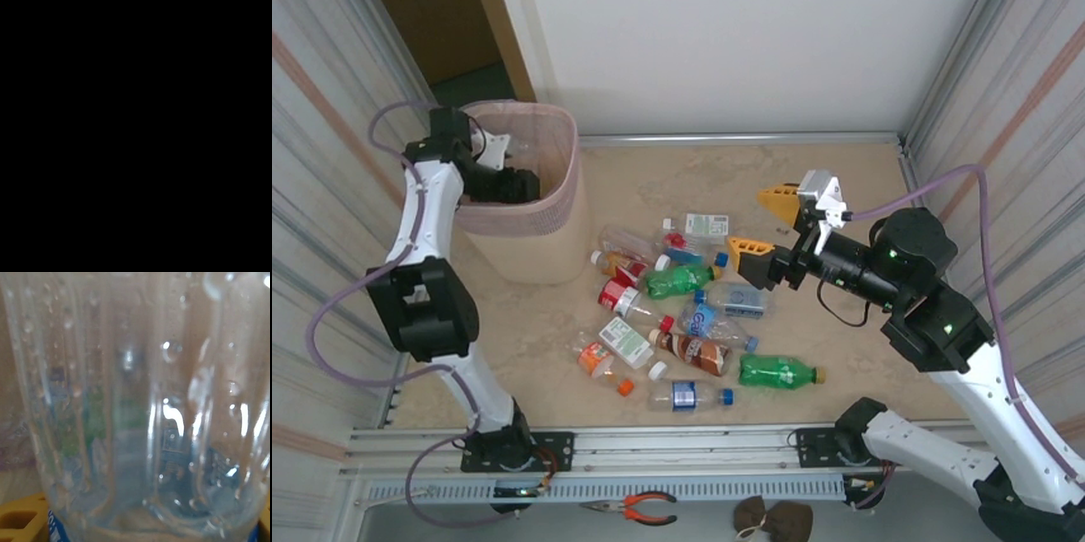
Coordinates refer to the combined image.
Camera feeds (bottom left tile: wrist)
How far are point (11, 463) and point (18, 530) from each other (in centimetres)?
18.2

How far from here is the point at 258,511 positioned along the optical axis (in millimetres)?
65

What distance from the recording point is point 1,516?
70mm

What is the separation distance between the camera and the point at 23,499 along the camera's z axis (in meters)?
0.079

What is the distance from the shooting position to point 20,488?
23.6 cm

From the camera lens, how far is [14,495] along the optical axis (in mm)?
235

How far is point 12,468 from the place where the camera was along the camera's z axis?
0.228 metres

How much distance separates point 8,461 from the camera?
0.218m

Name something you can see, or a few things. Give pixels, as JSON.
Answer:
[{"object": "clear bottle", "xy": [149, 416]}]

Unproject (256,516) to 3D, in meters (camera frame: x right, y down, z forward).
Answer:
(0.035, 0.031, 0.064)

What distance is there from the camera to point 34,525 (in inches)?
2.50

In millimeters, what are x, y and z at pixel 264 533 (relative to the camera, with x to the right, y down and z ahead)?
(35, 34, 59)
